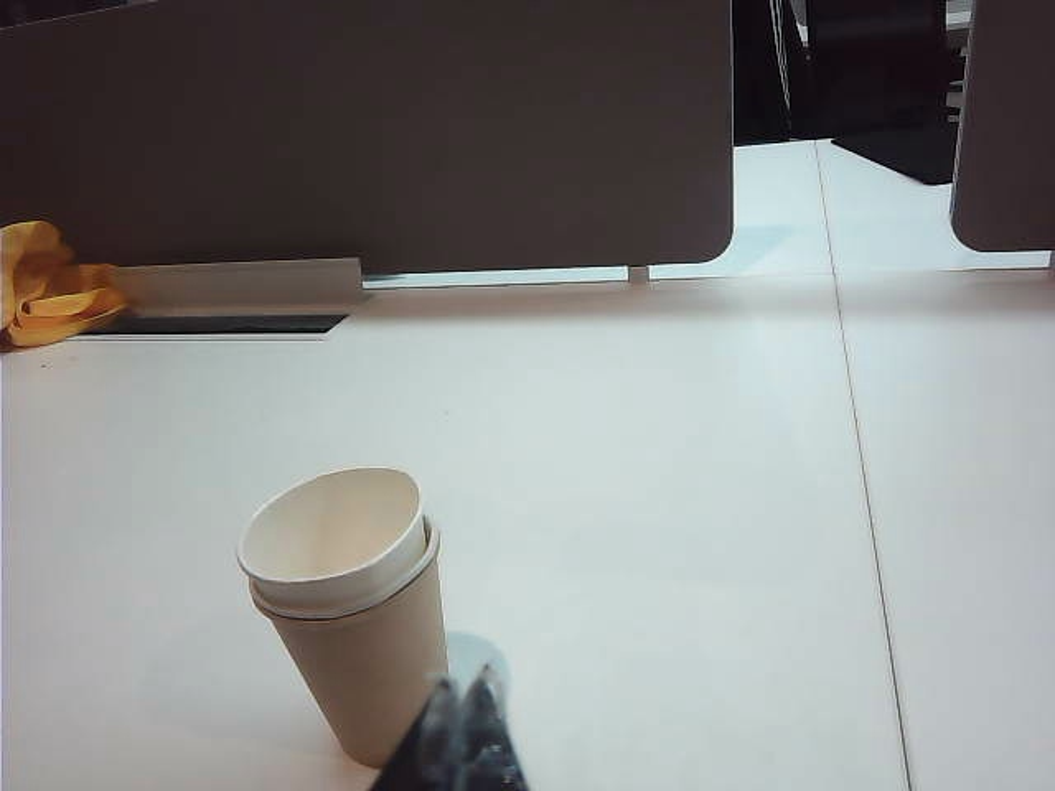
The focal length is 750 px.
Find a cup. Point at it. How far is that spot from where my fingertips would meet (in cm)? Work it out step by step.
Where the fingertips would meet: at (466, 684), depth ≈ 9.6 cm
Cup: at (338, 552), depth ≈ 34.0 cm
Ahead = object depth - fingertip depth = 34.0 - 9.6 = 24.4 cm
Right of the fingertips ≈ -8.1 cm
Down from the fingertips ≈ 3.5 cm
Distance = sqrt(ahead^2 + right^2 + down^2) = sqrt(24.4^2 + (-8.1)^2 + 3.5^2) = 25.9 cm
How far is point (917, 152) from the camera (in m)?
1.163
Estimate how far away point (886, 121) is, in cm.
271.7
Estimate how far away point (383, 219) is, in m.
0.870
